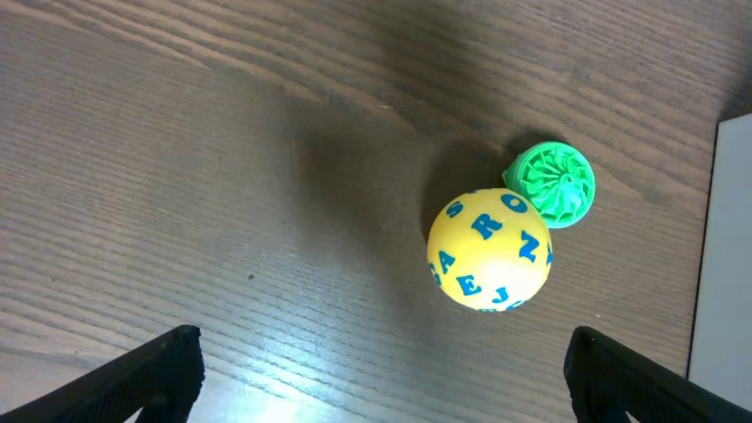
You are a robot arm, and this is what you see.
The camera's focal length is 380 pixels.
Relative distance to fingertips: is the yellow lettered ball or the bright green disc closer?
The yellow lettered ball
